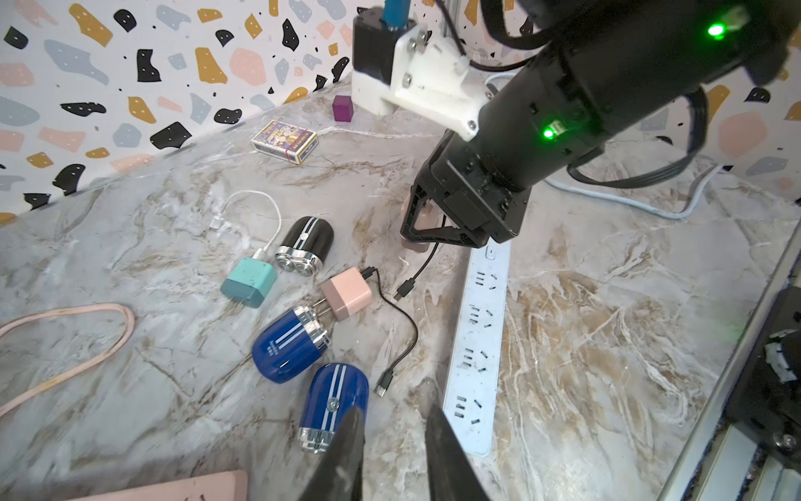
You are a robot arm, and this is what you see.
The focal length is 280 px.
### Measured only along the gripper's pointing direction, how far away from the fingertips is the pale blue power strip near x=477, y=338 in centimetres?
15.5

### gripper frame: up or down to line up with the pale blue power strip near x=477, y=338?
down

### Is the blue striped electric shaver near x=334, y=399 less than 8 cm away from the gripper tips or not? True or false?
false

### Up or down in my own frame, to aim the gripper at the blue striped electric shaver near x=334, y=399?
down

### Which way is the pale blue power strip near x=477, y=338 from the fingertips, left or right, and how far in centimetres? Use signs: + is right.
8.1

